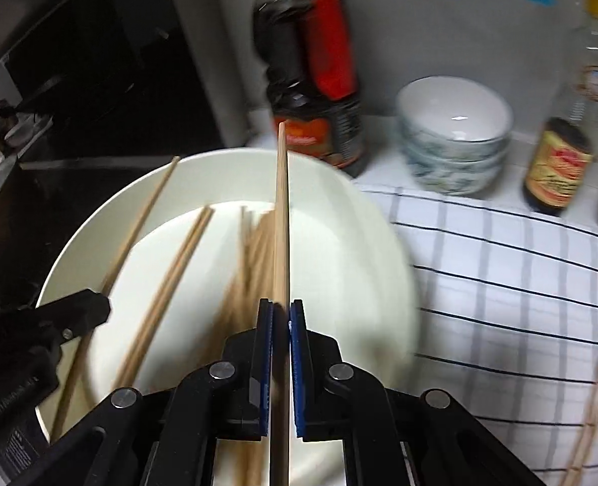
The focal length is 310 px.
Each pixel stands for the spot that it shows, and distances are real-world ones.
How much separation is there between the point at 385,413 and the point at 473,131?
254 millimetres

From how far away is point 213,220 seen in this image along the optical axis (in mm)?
294

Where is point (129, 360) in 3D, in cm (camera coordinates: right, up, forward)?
(-13.4, -9.5, 20.9)

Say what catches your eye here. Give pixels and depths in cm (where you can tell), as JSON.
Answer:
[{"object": "cream plate", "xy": [353, 219], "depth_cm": 23.1}, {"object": "large soy sauce bottle", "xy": [308, 63], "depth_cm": 24.8}, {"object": "checked cloth", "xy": [529, 289], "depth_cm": 22.4}, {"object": "smaller sauce bottle", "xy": [570, 138]}]

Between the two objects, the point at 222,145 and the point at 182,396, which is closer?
the point at 182,396

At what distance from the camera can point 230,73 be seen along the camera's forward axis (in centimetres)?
34.6

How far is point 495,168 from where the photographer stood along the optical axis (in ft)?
0.815

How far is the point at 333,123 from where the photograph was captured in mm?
276

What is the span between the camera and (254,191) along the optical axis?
289mm

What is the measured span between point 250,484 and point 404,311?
142 mm

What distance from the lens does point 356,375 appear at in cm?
7.7

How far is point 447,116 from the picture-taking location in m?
0.252

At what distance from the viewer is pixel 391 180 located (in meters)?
0.330

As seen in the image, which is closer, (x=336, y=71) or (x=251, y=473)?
(x=251, y=473)

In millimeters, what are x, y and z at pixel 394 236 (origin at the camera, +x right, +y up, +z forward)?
(59, 4, 185)

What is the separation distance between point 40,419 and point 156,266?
179mm

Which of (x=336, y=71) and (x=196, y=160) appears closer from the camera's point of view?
(x=336, y=71)

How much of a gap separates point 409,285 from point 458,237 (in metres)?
0.131
